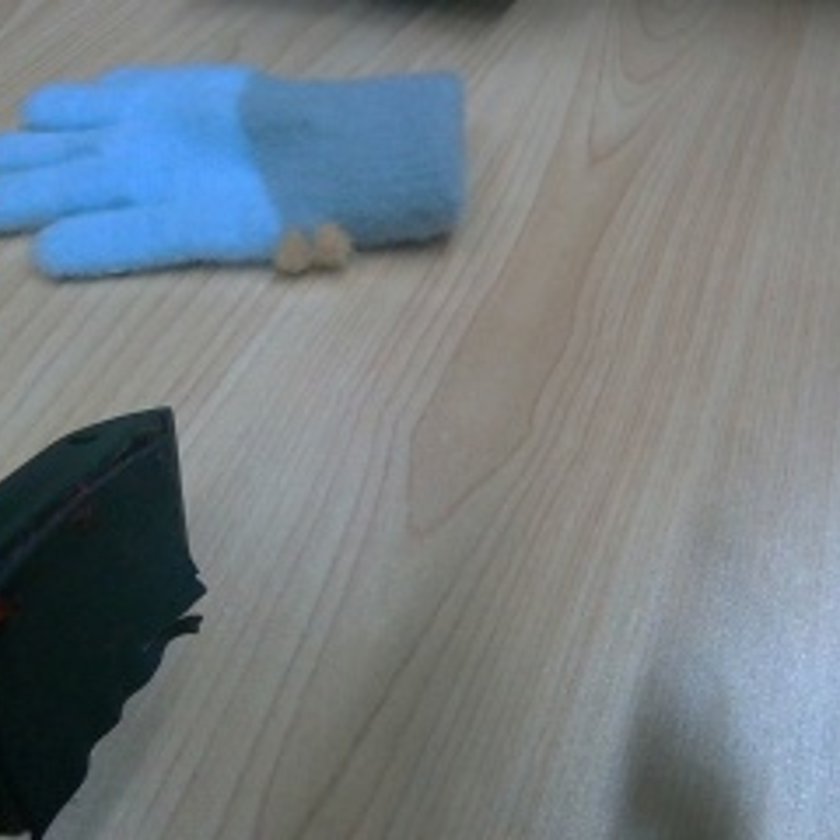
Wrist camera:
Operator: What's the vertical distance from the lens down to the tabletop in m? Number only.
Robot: 0.130
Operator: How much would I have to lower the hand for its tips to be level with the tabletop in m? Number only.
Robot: 0.035
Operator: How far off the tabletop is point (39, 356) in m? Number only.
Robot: 0.000
